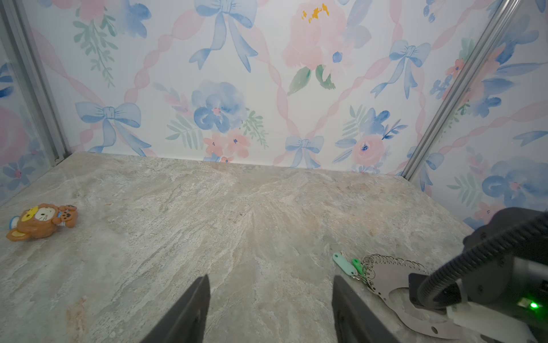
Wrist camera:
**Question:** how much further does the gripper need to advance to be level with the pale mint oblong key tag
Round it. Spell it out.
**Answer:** Twenty centimetres

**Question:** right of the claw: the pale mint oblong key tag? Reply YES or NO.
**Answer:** YES

